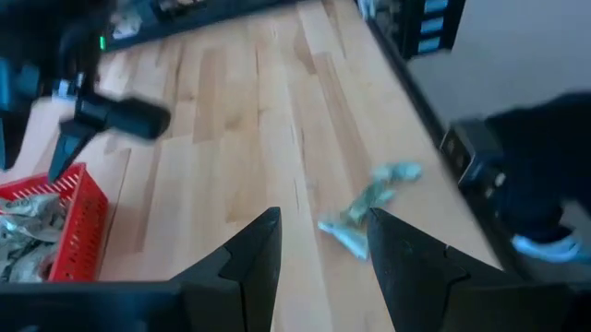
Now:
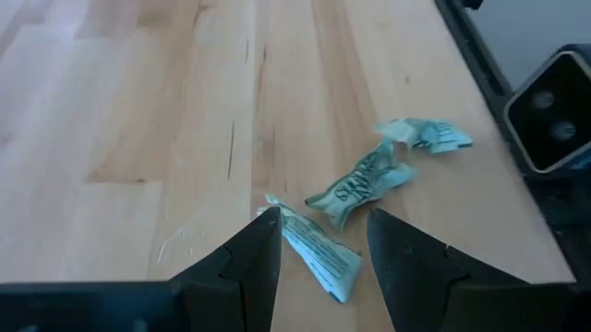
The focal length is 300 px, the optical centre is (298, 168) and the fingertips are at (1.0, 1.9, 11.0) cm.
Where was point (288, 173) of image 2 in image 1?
[329, 203]
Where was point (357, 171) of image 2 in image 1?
[363, 195]
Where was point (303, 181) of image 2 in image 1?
[337, 205]
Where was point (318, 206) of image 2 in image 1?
[346, 216]
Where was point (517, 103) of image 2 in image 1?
[443, 147]
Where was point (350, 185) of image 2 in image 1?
[361, 203]
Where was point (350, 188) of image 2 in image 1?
[361, 204]
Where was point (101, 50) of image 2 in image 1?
[209, 148]
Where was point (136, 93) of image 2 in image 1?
[236, 171]
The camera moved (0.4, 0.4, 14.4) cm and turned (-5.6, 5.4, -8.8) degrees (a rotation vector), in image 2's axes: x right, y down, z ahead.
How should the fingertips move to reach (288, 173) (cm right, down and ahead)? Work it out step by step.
Same point in image 1: (329, 203)
Lens distortion: small
With the camera's turn undone = (329, 203) rotated by (5.6, -5.4, 8.8) degrees = (297, 176)
Shift in x = 297 - 288 = 9 px, too small to triangulate
Estimated depth ≈ 15.6 cm
Right of the camera = (x - centre x) * depth / focal length = (288 - 298) * 15.6 / 300 = -0.5 cm
Down from the camera = (y - centre y) * depth / focal length = (173 - 168) * 15.6 / 300 = 0.3 cm
From the fingertips = (right, down, depth) - fingertips = (-0.5, 0.3, 15.6) - (1.0, 1.9, 11.0) = (-1.5, -1.6, 4.6) cm
Would closing now pinch that exact spot? no
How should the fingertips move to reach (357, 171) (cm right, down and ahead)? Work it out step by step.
Same point in image 1: (363, 195)
Lens distortion: small
With the camera's turn undone = (363, 195) rotated by (5.6, -5.4, 8.8) degrees = (331, 173)
Shift in x = 331 - 357 = -26 px
Pixels from centre = 331 - 298 = 33 px
Depth = (focal length * move right - pixels from centre * move ahead) / shift = (300 * 0.4 - 33 * 14.4) / (-26) = (120 - 475.2) / (-26) = -355.2 / (-26) = 13.7 cm
Right of the camera = (x - centre x) * depth / focal length = (357 - 298) * 13.7 / 300 = 2.7 cm
Down from the camera = (y - centre y) * depth / focal length = (171 - 168) * 13.7 / 300 = 0.1 cm
From the fingertips = (right, down, depth) - fingertips = (2.7, 0.1, 13.7) - (1.0, 1.9, 11.0) = (1.7, -1.8, 2.7) cm
Would closing now pinch that exact spot? no
